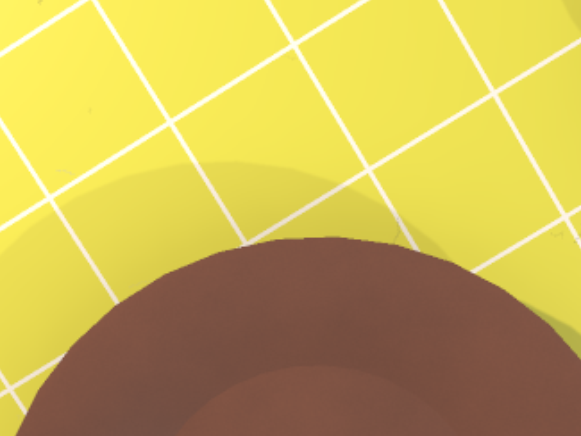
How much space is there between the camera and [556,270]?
0.694 feet

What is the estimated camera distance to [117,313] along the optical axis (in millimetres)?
190

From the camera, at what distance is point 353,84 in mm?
205

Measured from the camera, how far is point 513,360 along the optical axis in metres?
0.198

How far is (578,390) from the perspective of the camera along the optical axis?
0.196 metres

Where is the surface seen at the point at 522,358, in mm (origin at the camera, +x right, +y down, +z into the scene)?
(62, 37, 197)

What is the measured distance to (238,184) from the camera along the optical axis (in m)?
0.207

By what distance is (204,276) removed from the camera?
19.0 cm

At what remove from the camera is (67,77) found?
203 mm

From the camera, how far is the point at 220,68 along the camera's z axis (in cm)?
20.4
